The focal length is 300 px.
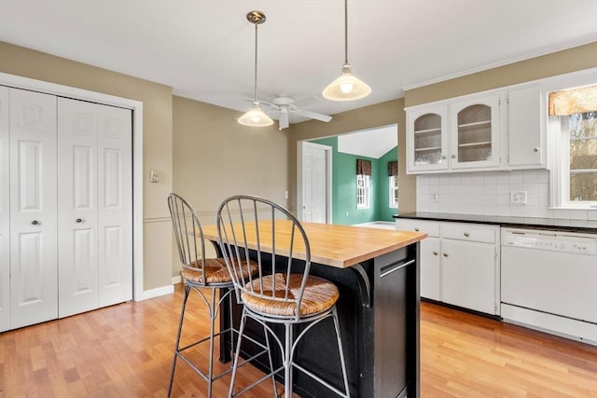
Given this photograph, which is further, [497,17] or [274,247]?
[497,17]

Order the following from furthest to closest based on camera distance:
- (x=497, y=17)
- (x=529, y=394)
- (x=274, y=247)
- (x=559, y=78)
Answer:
(x=559, y=78), (x=497, y=17), (x=529, y=394), (x=274, y=247)

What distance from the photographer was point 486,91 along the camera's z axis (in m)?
2.92

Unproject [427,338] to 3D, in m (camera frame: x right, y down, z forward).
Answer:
(1.02, 1.11, 2.34)

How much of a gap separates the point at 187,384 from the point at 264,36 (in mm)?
2555

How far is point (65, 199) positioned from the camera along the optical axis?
2768 mm

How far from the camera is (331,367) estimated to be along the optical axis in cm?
152

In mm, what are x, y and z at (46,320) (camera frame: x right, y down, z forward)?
(-2281, 1096, 2680)

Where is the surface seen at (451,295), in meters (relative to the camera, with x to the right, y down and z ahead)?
(1.48, 0.94, 2.88)

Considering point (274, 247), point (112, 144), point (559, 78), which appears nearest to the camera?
point (274, 247)

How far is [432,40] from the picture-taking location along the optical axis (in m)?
2.45

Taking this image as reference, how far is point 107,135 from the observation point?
119 inches

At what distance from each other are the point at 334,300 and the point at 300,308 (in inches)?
6.8

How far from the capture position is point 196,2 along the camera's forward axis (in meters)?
1.97

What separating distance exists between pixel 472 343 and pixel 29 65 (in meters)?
4.31

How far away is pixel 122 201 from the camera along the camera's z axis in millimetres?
3125

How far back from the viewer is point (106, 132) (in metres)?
3.01

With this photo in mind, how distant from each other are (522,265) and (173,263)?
3741mm

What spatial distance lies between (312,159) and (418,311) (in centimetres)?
486

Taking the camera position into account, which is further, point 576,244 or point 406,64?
point 406,64

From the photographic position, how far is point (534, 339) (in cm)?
232

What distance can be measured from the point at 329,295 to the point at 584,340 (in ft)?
7.73

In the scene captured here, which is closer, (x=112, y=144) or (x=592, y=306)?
(x=592, y=306)
